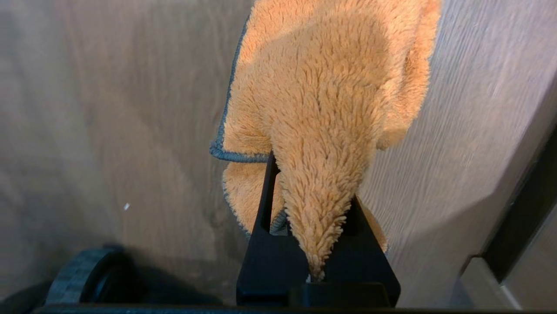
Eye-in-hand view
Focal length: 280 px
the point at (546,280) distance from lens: 34 centimeters
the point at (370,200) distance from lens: 44 centimeters
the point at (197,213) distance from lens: 47 centimeters
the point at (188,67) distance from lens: 37 centimeters
